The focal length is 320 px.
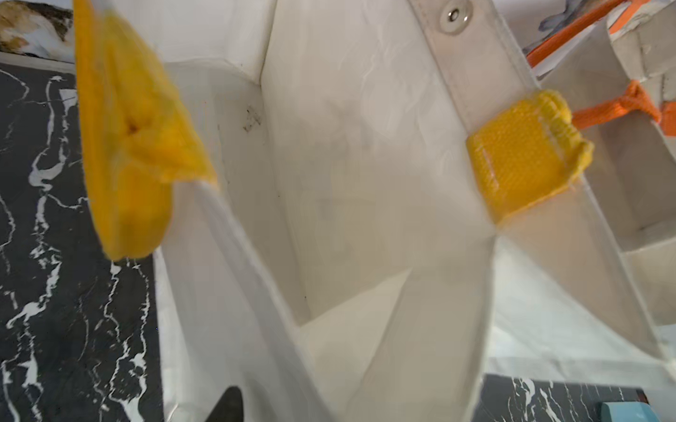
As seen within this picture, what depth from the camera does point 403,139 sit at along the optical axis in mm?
173

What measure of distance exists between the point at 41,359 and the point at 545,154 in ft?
1.008

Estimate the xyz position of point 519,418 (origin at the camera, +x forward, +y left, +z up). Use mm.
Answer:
(396, -214, -234)

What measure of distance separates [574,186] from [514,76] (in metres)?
0.045

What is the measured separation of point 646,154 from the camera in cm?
21.8

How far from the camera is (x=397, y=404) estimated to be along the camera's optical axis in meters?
0.113

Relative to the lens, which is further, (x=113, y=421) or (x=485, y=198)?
(x=113, y=421)

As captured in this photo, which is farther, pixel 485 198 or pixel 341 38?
pixel 341 38

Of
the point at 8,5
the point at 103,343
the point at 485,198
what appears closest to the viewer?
the point at 485,198

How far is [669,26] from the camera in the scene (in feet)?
1.170

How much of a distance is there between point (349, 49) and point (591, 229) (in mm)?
154

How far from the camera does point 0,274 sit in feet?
0.643

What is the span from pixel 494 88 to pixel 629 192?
5.99 inches

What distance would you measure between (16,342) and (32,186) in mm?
110

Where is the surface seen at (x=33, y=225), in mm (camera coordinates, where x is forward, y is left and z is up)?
(216, 231, -10)

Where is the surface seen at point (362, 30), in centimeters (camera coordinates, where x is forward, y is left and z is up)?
(19.1, -1.3, 9.8)

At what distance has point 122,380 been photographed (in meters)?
0.211

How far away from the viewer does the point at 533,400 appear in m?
0.420

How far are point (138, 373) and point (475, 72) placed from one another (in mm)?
276

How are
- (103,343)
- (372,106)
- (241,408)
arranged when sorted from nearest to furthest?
(241,408)
(372,106)
(103,343)

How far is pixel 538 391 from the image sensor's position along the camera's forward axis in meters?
0.429

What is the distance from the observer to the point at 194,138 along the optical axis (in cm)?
6.4

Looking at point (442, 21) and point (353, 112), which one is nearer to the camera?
point (442, 21)
